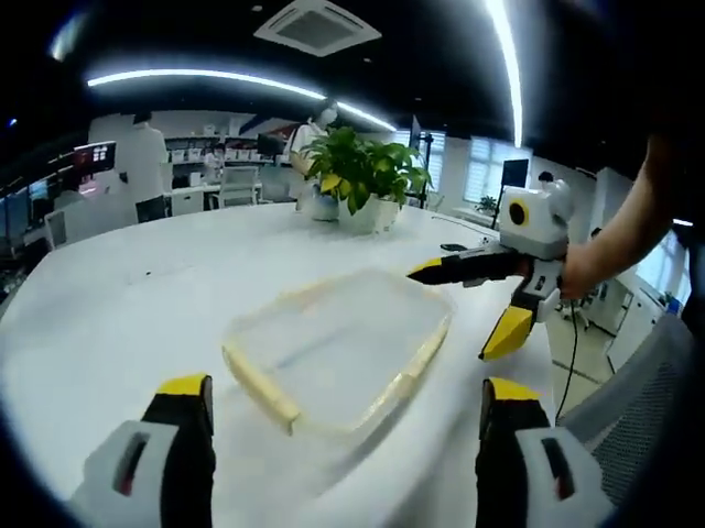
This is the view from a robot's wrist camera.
The point at [495, 223] has a depth from the camera of 2.46 m.
The distance between the camera and the point at [185, 152] comes out to 3.46 m.
Along the camera's viewing axis, the point at [210, 219] is 0.72 m out.
